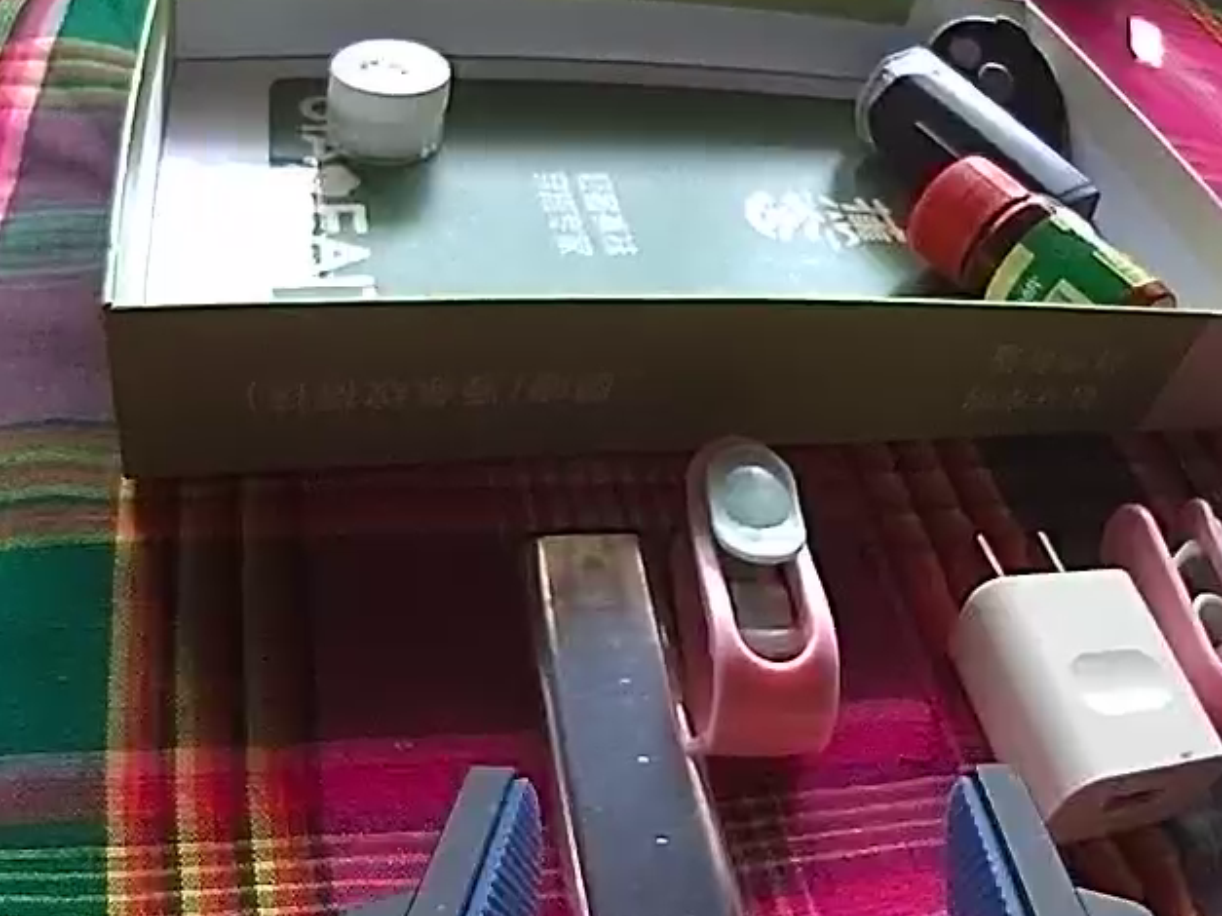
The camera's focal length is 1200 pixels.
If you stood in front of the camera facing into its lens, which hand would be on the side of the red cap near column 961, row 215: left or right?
left
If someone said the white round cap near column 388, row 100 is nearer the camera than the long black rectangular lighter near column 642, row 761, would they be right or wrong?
wrong
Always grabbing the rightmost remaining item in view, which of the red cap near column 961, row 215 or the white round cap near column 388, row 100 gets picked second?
the white round cap
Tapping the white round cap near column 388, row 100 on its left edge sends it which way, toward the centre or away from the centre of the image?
toward the centre
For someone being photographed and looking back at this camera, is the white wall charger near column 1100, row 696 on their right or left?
left
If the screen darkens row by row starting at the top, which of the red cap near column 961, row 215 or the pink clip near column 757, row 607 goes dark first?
the red cap
